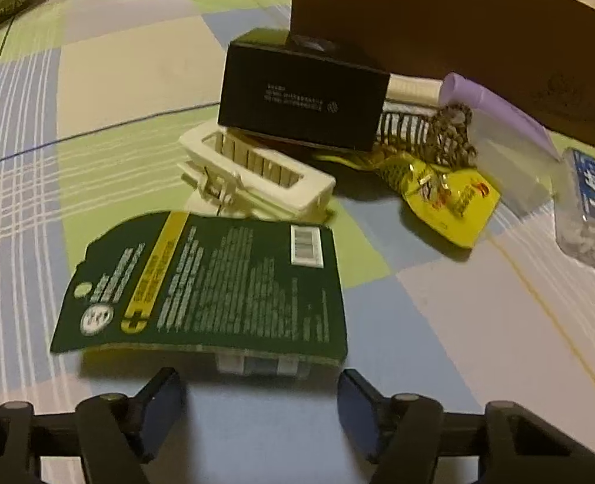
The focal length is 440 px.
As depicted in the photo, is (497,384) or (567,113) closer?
(497,384)

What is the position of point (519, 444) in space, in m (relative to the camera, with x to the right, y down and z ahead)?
(0.049, 0.042, 0.079)

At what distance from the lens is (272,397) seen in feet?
0.495

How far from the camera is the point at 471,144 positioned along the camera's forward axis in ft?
0.775

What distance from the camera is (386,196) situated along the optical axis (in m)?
0.227

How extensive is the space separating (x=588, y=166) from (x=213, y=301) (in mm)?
246

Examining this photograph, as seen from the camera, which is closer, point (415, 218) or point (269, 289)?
point (269, 289)

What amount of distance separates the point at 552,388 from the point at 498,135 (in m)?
0.160

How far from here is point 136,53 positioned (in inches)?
13.43

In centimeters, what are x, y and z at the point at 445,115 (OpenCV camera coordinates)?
(8.7, -7.5, 24.1)

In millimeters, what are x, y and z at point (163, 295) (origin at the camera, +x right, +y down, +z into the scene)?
(-48, 19, 151)

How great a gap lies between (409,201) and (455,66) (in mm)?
154

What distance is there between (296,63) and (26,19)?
41.8cm

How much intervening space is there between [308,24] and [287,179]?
143 millimetres

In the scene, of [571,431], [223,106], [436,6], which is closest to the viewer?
[571,431]

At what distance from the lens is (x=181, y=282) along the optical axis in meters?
0.156

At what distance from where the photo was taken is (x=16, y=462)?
0.197ft

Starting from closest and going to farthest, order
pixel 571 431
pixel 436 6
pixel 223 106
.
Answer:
pixel 571 431
pixel 223 106
pixel 436 6

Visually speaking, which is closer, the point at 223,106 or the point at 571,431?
the point at 571,431

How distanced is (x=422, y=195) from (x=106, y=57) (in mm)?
293

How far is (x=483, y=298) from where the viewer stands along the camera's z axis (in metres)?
0.188

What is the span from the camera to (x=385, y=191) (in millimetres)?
230

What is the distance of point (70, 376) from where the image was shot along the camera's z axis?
14.6cm
